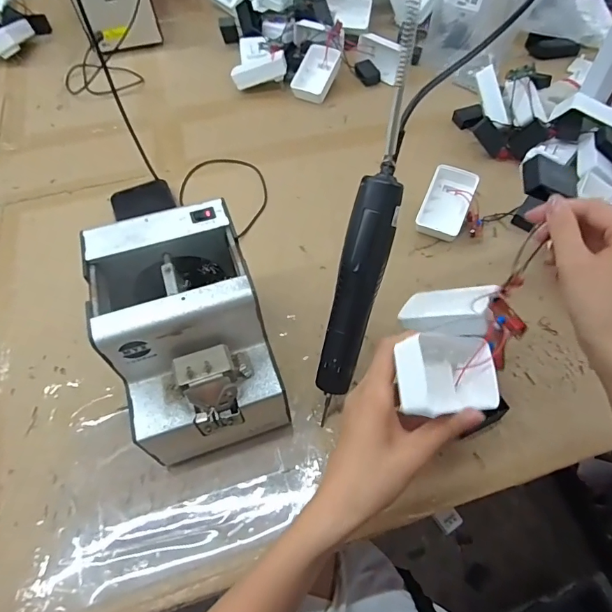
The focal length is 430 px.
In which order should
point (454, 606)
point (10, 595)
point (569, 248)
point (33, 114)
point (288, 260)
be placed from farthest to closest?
1. point (454, 606)
2. point (33, 114)
3. point (288, 260)
4. point (10, 595)
5. point (569, 248)

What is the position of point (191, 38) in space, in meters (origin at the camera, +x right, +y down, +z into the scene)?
(-0.216, -0.510, 0.868)

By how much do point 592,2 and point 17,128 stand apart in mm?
1054

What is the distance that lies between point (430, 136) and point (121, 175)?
466 millimetres

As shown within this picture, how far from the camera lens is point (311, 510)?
0.973 ft

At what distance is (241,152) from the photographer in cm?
67.9

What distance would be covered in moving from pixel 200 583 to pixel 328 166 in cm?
53.9

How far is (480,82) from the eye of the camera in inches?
24.68

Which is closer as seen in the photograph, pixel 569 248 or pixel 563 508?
pixel 569 248

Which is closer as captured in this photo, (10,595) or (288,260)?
(10,595)

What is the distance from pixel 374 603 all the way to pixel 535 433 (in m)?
0.29

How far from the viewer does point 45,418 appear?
44.5 centimetres

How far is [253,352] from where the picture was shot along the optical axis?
38.5 cm

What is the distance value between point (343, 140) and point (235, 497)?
532 millimetres

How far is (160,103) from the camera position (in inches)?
29.92

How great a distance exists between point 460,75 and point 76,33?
2.262 ft

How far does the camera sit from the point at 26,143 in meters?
0.70

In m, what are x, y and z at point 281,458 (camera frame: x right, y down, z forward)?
(-0.023, 0.147, 0.411)

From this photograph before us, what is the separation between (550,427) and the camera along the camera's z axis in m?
0.41

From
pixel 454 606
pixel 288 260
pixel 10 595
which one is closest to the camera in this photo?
pixel 10 595

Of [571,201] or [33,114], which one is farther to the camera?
[33,114]

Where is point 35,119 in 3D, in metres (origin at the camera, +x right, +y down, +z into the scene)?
(-0.431, -0.296, 0.737)

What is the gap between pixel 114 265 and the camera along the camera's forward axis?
38.1 cm
